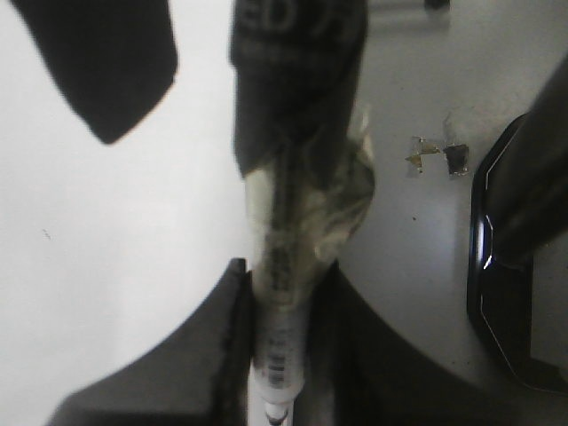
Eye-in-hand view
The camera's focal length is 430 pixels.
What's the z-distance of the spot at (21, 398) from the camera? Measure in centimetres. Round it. The spot at (21, 398) is at a depth of 26 cm.
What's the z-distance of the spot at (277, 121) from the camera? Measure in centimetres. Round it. The spot at (277, 121) is at a depth of 7 cm.
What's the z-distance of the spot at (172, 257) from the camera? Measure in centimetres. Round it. The spot at (172, 257) is at a depth of 32 cm.
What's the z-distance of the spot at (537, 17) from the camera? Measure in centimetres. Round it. The spot at (537, 17) is at a depth of 103 cm.
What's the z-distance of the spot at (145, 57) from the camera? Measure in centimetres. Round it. The spot at (145, 57) is at a depth of 8 cm.
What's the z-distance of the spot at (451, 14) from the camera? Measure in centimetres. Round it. The spot at (451, 14) is at a depth of 109 cm.
